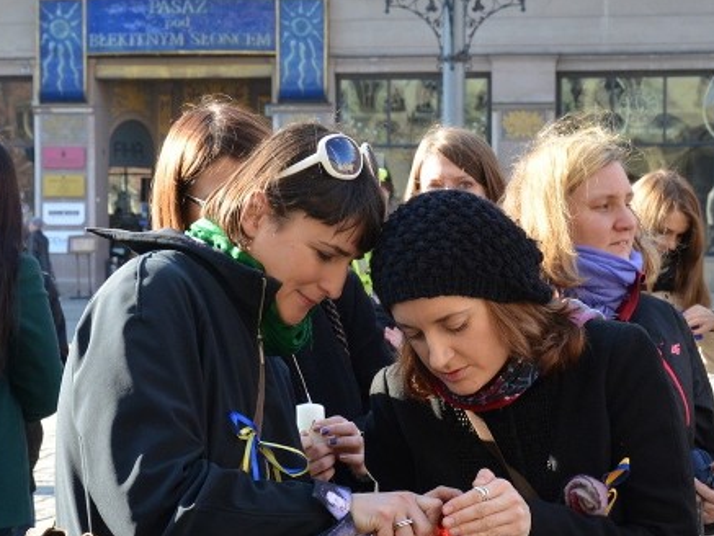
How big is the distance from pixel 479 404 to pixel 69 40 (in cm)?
2151

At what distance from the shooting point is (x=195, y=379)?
2.33m

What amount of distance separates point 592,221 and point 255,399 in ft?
4.28

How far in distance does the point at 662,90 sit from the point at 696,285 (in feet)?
57.4

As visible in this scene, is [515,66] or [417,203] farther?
[515,66]

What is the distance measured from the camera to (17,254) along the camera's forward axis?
4.33m

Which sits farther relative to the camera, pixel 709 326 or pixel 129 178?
pixel 129 178

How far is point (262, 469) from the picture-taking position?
2.46m

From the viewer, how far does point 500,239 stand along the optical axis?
7.93 ft

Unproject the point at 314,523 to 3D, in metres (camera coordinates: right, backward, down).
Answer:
(-0.07, -2.30, 0.39)

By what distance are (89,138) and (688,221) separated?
740 inches

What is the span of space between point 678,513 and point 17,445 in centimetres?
250

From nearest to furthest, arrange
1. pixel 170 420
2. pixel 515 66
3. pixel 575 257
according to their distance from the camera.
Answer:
pixel 170 420, pixel 575 257, pixel 515 66

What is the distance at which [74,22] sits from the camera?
75.8 ft

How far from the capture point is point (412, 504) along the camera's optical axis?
234cm

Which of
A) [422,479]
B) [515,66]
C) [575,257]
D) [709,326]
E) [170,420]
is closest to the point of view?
[170,420]

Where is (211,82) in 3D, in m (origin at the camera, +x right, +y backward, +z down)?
(-2.33, -24.09, -2.97)

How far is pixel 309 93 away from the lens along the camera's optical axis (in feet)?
75.1

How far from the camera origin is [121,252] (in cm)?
2216

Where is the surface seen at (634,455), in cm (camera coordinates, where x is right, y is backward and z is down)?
(46, -247, 31)

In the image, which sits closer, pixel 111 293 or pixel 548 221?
pixel 111 293

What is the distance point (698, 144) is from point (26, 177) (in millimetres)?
10453

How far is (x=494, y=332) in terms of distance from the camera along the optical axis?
2.43 meters
